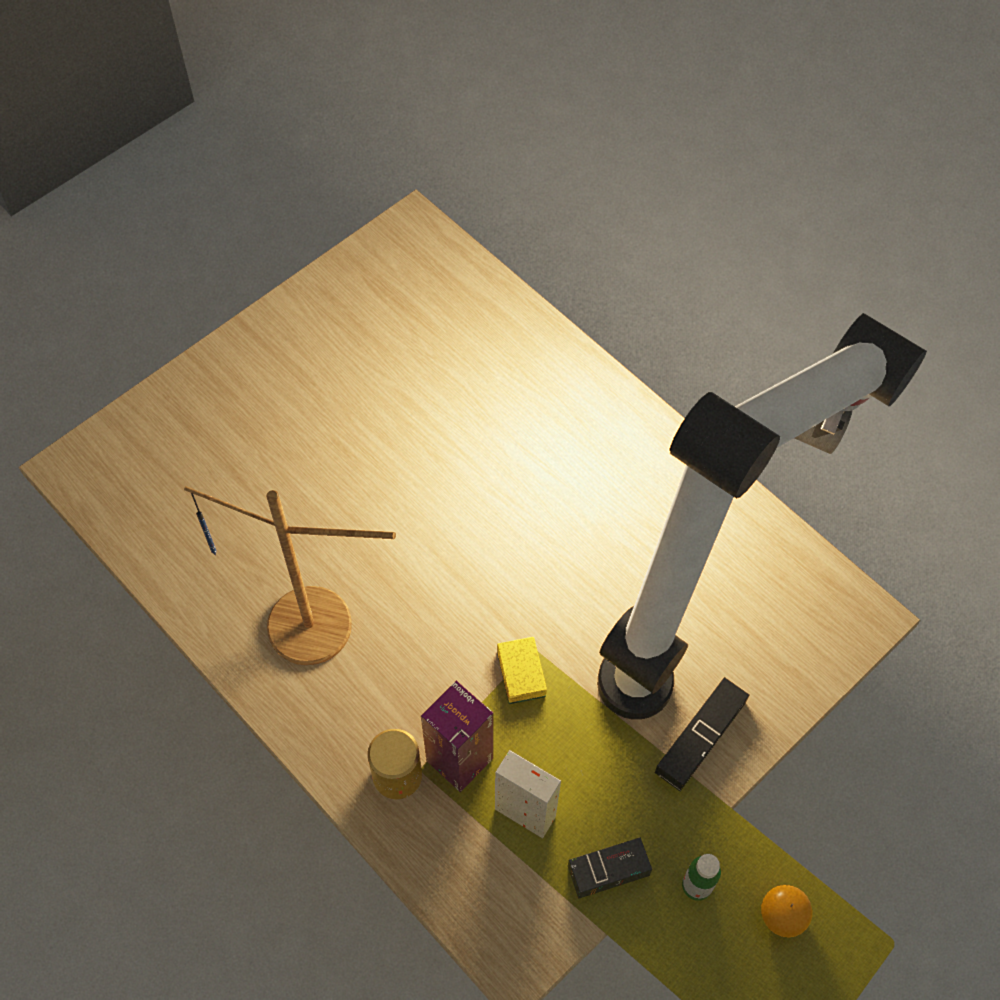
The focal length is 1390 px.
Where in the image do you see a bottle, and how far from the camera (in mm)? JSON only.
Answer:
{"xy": [701, 877], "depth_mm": 1904}

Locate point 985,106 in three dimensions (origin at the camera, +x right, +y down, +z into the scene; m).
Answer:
(1.253, -1.015, 3.576)

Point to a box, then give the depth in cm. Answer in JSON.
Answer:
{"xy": [609, 867], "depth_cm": 197.0}

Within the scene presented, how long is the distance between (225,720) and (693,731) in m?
1.096

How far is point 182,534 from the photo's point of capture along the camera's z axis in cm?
226.3

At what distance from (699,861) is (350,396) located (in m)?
0.990

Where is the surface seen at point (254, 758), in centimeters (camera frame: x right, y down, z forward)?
(-48.4, 51.0, 273.4)

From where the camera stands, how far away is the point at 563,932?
1.965 meters

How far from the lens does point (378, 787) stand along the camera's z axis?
203.1cm

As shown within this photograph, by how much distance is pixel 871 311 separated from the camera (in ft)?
10.705

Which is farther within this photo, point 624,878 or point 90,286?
point 90,286

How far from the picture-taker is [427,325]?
97.04 inches

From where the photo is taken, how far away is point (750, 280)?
330.4cm

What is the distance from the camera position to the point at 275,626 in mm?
2171

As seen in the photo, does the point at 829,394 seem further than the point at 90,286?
No

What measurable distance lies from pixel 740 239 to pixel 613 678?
159.7cm

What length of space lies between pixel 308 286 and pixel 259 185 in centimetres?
103.9

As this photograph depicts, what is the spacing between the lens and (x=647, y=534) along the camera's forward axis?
7.444 feet

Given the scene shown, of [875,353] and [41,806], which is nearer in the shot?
[875,353]
